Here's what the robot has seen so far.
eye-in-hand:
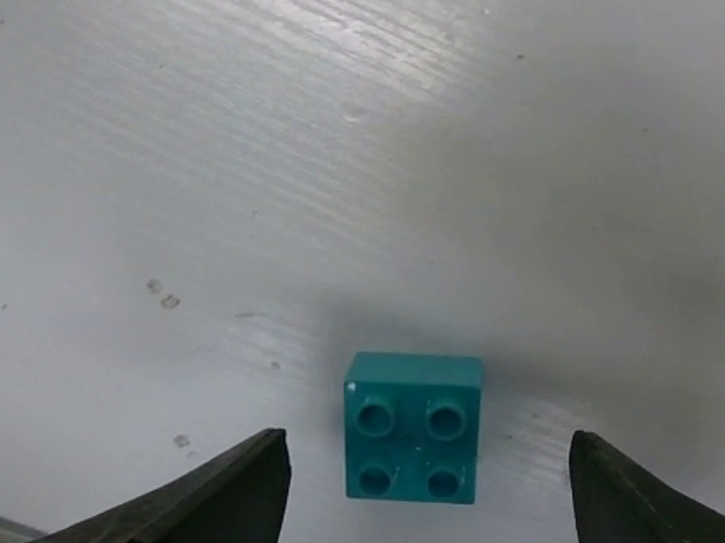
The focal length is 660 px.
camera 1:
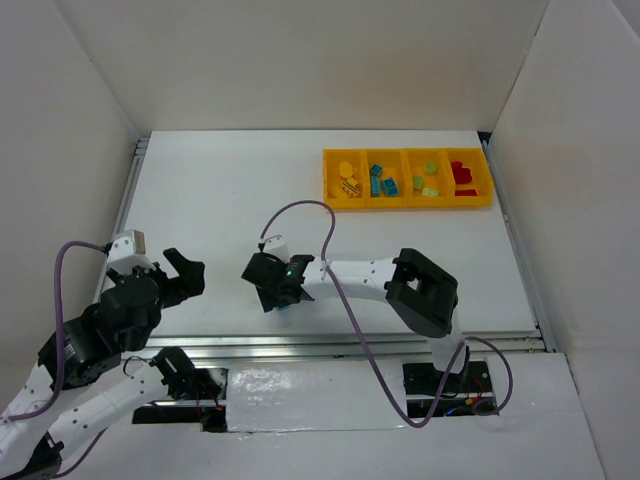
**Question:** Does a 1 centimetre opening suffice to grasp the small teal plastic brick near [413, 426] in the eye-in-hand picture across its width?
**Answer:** Nope

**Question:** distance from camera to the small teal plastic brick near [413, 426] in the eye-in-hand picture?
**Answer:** About 15.0 centimetres

